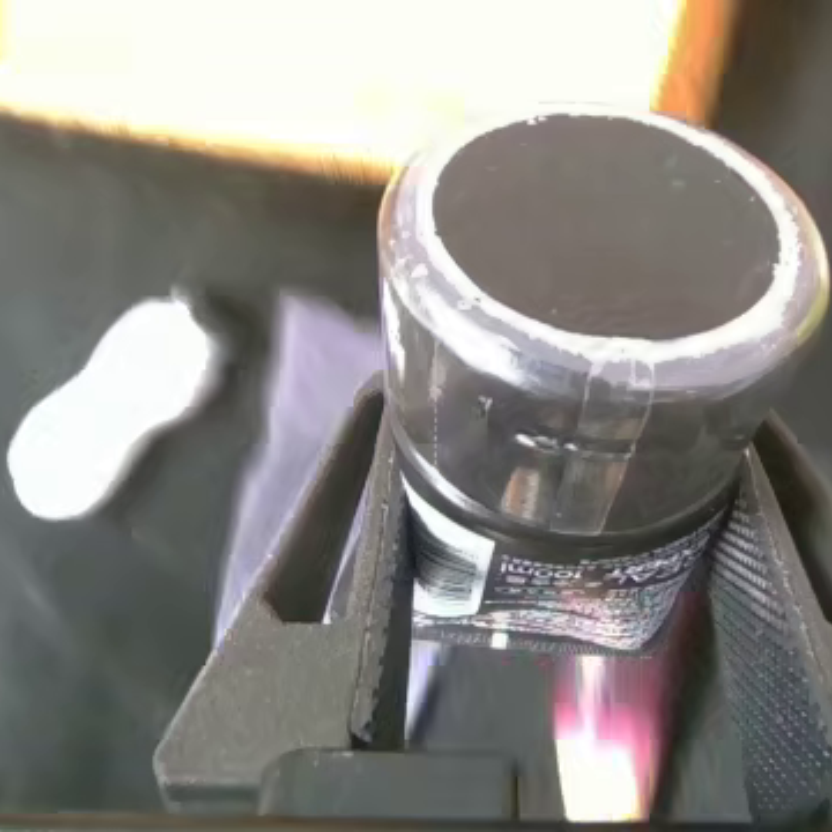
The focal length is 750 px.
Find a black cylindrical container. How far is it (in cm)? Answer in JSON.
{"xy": [606, 280], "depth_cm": 7.8}
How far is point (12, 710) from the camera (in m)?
0.43
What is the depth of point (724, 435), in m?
0.08
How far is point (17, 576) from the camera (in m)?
0.42
